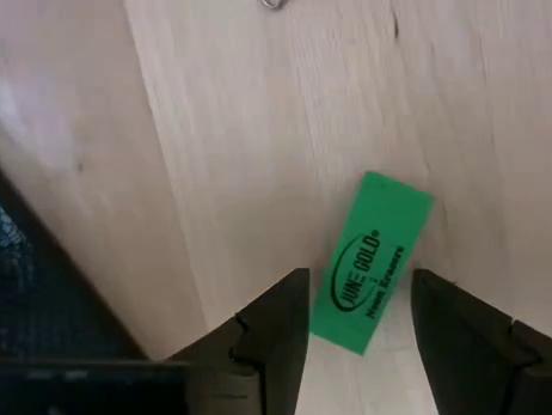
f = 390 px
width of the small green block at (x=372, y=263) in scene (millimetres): 18
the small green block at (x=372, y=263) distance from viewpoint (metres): 0.098
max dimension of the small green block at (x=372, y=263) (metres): 0.046
